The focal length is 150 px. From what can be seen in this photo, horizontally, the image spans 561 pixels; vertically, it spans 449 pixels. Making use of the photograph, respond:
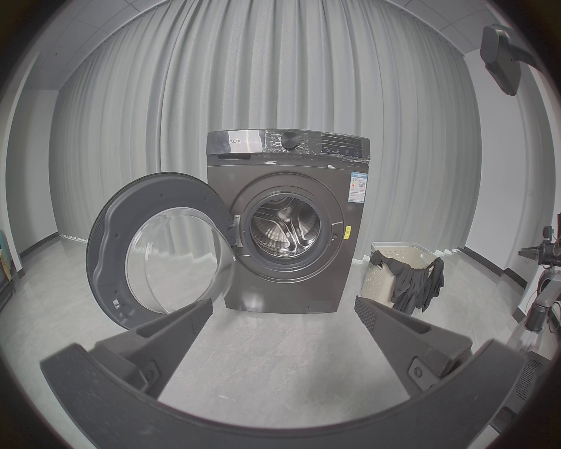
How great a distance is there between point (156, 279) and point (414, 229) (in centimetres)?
220.1

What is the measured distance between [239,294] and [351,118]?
128.8 cm

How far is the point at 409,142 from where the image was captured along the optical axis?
92.0 centimetres

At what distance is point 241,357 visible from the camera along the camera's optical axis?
19.41 inches

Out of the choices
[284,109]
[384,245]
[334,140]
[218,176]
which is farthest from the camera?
[284,109]

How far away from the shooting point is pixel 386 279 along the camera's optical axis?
0.601m

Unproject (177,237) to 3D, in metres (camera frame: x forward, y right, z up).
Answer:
(1.131, -0.866, -0.110)

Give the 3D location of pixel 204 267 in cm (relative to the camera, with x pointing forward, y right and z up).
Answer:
(108.0, -58.6, -33.9)

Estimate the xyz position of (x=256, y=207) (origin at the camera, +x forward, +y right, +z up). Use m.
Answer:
(0.543, -0.085, 0.060)

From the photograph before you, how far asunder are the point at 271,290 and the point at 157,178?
23.88 inches

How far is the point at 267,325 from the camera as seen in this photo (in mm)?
667

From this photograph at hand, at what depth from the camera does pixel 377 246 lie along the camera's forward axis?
787mm

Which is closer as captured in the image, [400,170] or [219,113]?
[219,113]

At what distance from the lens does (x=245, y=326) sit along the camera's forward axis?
646 mm

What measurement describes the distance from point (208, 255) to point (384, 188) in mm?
1574

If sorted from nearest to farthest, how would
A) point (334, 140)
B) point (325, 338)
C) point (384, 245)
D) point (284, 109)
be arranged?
point (334, 140) < point (325, 338) < point (384, 245) < point (284, 109)

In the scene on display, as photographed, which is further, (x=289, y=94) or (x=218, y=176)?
(x=289, y=94)

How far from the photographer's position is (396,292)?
519 mm

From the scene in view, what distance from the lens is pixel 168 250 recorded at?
44.47 inches

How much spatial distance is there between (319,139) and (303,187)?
0.564 ft

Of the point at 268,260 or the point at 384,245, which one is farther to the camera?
the point at 384,245

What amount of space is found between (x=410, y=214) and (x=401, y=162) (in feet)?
1.603

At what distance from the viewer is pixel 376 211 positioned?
45.15 inches
